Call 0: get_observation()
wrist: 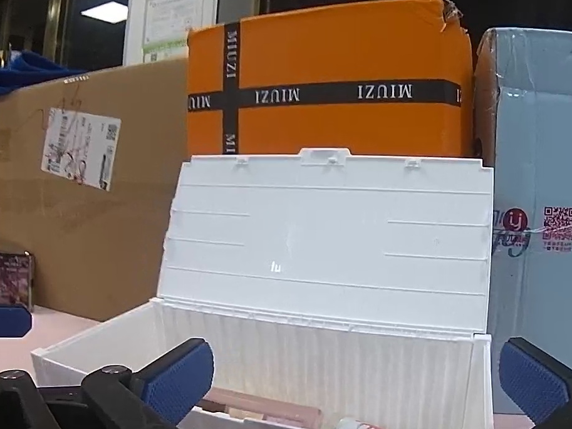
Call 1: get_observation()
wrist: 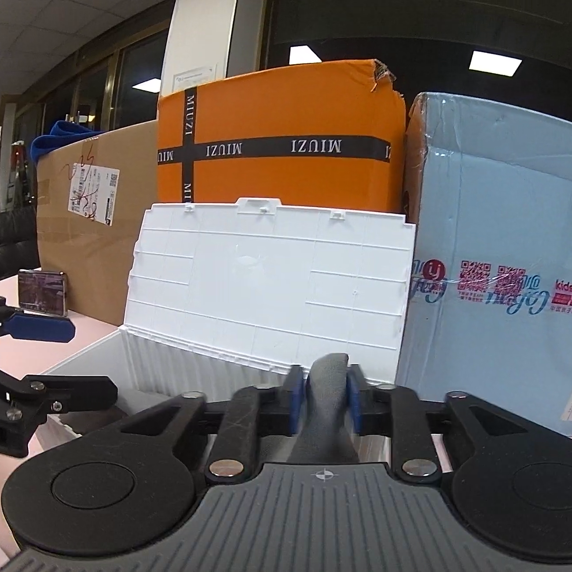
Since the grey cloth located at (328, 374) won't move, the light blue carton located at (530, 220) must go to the left in the image to meet it.
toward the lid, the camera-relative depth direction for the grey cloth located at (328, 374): farther
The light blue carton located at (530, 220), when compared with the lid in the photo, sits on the right.
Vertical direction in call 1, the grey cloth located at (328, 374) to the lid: up.
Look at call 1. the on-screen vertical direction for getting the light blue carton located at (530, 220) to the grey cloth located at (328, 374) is down
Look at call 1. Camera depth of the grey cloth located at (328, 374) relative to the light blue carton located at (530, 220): closer.
